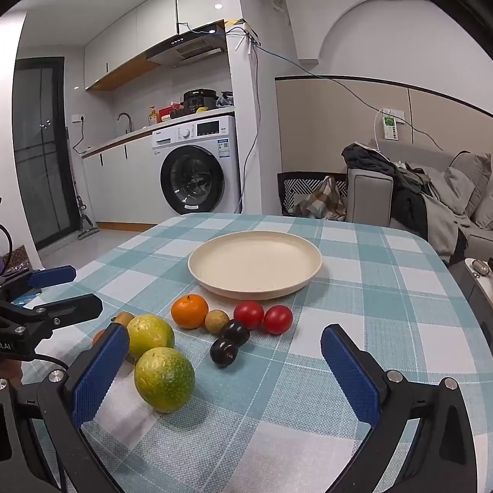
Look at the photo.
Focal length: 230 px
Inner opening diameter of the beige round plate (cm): 18.9 cm
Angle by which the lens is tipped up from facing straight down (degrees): 66°
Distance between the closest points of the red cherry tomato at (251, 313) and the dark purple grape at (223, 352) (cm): 3.2 cm
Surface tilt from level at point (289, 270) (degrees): 1°
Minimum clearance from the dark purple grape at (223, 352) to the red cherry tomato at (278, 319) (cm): 3.9 cm
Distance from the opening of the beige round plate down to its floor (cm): 2.4 cm
